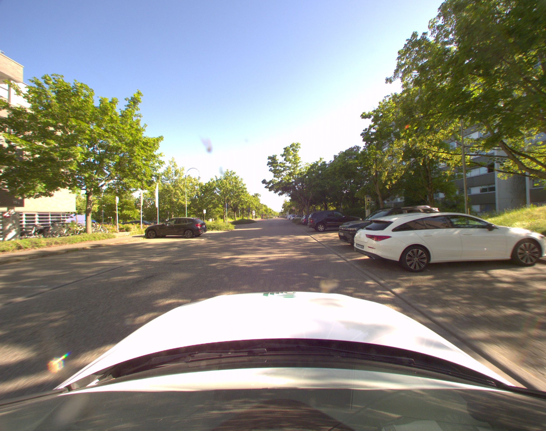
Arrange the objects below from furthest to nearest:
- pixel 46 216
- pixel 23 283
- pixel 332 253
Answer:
pixel 46 216 → pixel 332 253 → pixel 23 283

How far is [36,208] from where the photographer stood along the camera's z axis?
20041 millimetres

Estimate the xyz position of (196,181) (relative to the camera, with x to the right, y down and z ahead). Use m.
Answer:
(-16.97, -6.85, 42.90)

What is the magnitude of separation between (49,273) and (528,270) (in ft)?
40.1

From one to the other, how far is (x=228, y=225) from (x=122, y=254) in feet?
48.0

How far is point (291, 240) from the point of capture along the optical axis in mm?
12220

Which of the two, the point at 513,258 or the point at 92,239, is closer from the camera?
the point at 513,258

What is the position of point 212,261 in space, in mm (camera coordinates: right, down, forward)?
(-2142, 1564, 6814)

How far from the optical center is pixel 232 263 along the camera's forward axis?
21.8ft

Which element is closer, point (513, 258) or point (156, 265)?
point (513, 258)

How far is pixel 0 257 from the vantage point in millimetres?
7736

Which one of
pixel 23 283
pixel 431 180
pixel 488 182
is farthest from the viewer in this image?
pixel 488 182

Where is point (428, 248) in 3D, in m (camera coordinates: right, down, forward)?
(3.75, 0.85, 5.06)

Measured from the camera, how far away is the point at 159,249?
10015mm

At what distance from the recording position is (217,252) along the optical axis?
862 cm

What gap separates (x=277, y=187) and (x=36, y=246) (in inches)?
1077

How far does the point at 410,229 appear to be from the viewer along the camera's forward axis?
5.21 metres

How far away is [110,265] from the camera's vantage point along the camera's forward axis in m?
6.86

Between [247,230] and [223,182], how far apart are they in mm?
22795

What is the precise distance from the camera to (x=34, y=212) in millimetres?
20253

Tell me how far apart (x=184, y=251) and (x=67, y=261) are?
3.92 m

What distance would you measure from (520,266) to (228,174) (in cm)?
4287

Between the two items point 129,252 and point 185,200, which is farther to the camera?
point 185,200
